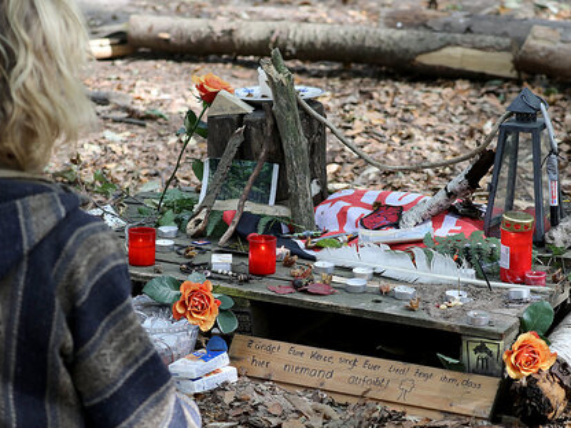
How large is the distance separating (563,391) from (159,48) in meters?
7.38

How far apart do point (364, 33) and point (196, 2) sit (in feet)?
10.5

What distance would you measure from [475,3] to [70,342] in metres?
9.61

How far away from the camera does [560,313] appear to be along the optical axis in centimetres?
446

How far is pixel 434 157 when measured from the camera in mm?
7059

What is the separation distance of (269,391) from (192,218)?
1.35m

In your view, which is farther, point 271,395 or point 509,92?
point 509,92

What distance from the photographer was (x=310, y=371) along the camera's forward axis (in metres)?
3.85

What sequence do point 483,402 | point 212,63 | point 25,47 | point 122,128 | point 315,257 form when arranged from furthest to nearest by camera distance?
point 212,63, point 122,128, point 315,257, point 483,402, point 25,47

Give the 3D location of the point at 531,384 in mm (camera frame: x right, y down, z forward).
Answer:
(939, 651, 3520)

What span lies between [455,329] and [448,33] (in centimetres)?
573

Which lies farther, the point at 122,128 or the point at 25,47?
the point at 122,128

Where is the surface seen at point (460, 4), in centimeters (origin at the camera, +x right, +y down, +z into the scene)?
(201, -241, 1061)

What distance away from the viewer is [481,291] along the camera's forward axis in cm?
409

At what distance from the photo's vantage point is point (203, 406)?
3673 mm

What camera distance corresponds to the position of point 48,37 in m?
1.65

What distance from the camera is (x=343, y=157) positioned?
720 centimetres

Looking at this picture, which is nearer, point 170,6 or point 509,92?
point 509,92

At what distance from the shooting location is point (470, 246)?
4.40m

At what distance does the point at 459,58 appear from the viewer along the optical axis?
8635 millimetres

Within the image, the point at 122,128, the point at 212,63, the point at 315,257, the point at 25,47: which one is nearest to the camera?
the point at 25,47

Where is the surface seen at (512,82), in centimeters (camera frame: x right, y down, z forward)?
(210, -121, 855)

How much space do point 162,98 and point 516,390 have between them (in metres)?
5.86
